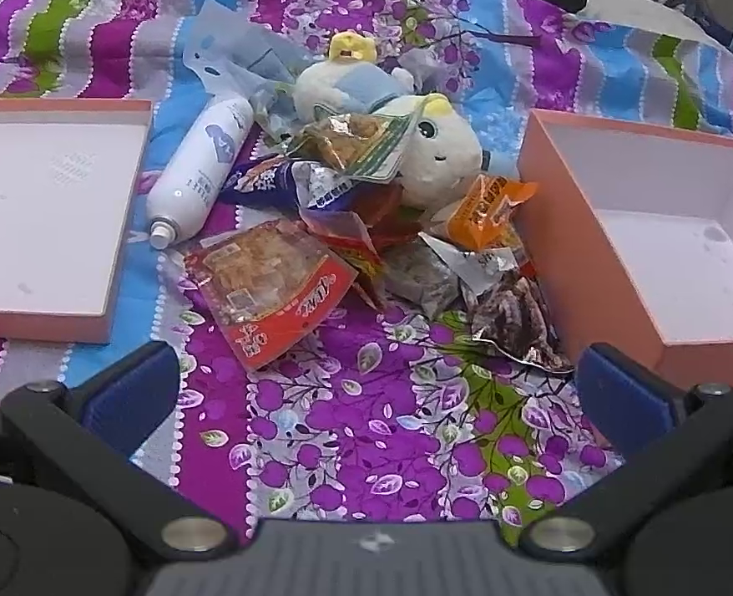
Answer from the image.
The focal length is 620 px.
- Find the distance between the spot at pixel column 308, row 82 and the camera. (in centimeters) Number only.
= 64.5
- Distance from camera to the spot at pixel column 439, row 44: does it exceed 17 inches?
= Yes.
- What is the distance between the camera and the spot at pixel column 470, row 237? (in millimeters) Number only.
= 544
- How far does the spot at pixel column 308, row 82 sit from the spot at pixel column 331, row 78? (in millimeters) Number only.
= 27
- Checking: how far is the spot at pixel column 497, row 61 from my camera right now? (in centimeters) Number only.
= 84.1
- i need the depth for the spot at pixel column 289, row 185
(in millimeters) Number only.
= 583
